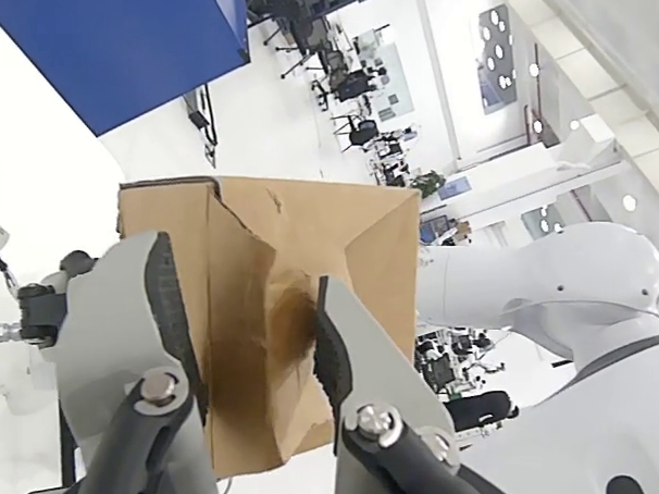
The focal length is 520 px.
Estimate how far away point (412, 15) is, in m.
6.299
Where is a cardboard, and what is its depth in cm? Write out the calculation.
Position in the image: (255, 247)
Edges: (269, 180), (269, 468)
Apparent size = 468 − 180 = 288 px
Real size ≈ 7.6 cm
Distance from the camera = focal length × real size / apparent size = 520 × 7.6 / 288 = 13.7 cm
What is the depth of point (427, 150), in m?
6.839
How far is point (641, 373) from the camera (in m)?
0.389
